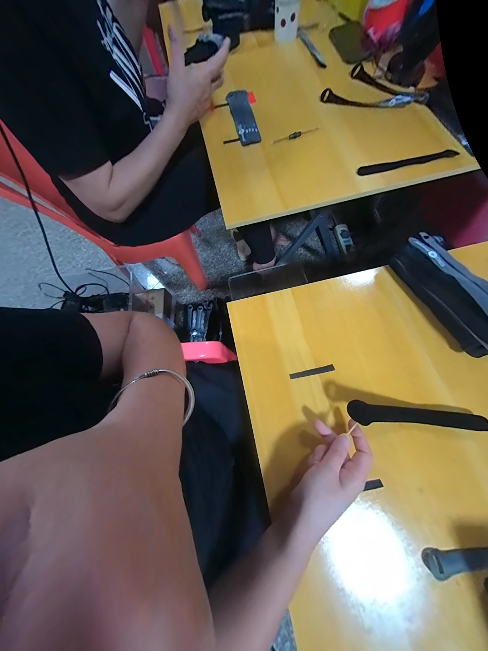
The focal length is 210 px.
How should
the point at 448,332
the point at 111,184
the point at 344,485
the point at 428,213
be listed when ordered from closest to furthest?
1. the point at 344,485
2. the point at 448,332
3. the point at 111,184
4. the point at 428,213

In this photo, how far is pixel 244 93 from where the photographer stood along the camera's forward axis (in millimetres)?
583

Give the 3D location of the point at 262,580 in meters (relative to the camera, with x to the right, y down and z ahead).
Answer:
(0.020, 0.270, 0.218)

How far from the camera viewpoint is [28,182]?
0.567 meters

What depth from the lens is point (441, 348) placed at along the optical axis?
0.341 metres

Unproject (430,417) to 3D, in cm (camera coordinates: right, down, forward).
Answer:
(27.3, 13.5, 30.2)

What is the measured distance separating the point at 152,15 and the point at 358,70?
3.232 feet

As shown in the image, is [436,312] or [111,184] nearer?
[436,312]

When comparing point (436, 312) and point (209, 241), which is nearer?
point (436, 312)

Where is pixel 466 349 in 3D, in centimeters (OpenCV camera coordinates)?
(35.5, 3.8, 32.9)

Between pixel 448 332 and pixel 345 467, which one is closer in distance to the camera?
pixel 345 467

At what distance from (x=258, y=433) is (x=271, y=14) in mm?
1533

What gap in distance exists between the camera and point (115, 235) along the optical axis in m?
0.642

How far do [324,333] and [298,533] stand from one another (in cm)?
26.7

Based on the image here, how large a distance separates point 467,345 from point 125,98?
813 millimetres

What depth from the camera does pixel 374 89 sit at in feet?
1.906

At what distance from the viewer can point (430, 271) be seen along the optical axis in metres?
0.341

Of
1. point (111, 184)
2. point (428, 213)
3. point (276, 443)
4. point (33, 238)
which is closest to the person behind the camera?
point (276, 443)

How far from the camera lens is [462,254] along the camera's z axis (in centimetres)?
41.7

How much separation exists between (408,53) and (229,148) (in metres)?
0.578

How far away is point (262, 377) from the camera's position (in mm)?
340

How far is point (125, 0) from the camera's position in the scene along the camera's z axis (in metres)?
0.522

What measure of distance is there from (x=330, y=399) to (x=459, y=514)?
209mm
